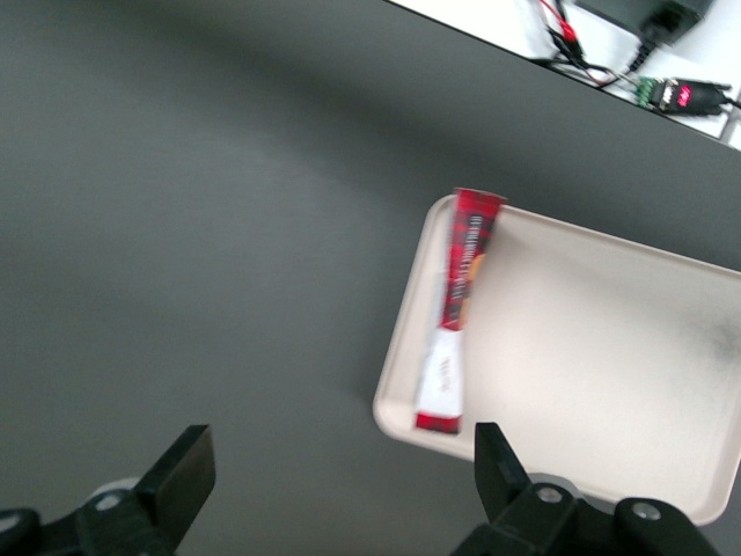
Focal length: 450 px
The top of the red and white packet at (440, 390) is 11.1 centimeters above the table.
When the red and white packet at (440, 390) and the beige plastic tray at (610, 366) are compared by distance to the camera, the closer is the red and white packet.
